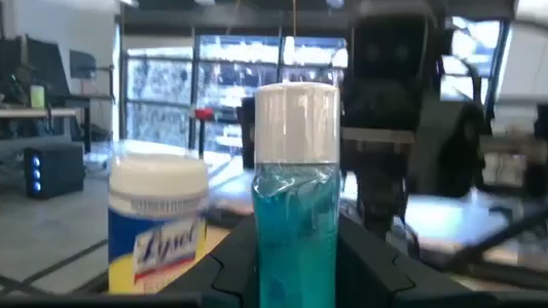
Which of the surface at [407, 64] and the surface at [330, 110] is the camera farther from? the surface at [407, 64]
Which of the surface at [117, 292] and the white cap at pixel [297, 125] is the camera farther from? the surface at [117, 292]
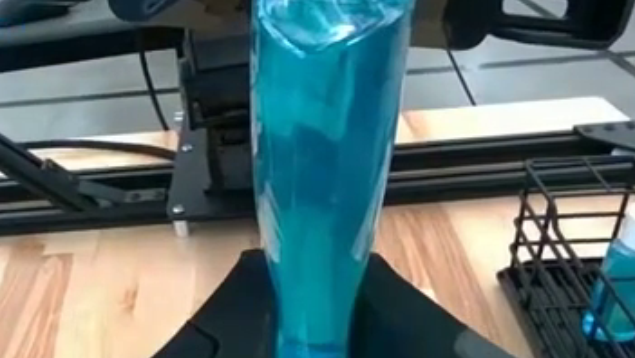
Which of the surface at [38, 120] and the surface at [330, 178] is the camera farther from? the surface at [38, 120]
Which of the surface at [568, 304] and the surface at [523, 123] is the camera farther from? the surface at [523, 123]
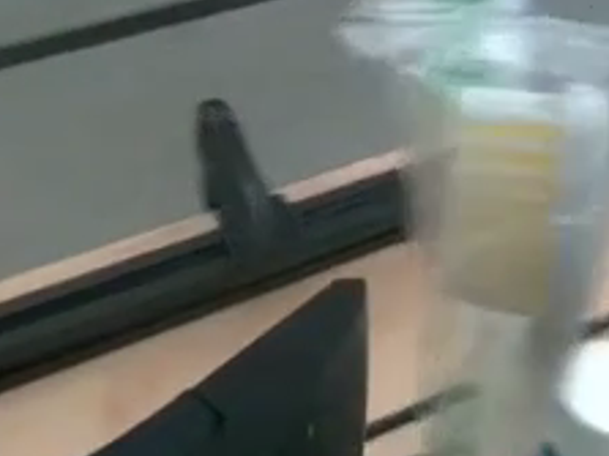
Which of the surface at [531, 375] and the surface at [547, 129] is the camera farther from? the surface at [531, 375]
Which of the plastic-wrapped toothbrush at pixel [473, 121] and the surface at [255, 140] is the camera farther from? the surface at [255, 140]
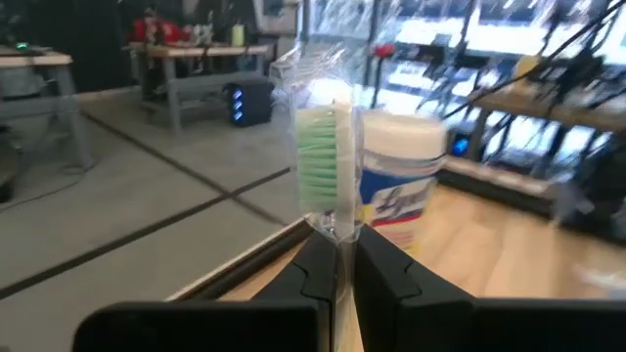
Which of the surface at [234, 195] and the wrapped green-bristled brush at pixel [323, 167] is the camera farther from? the surface at [234, 195]
Which of the surface at [76, 314] and the surface at [205, 152] is the camera farther from? the surface at [205, 152]
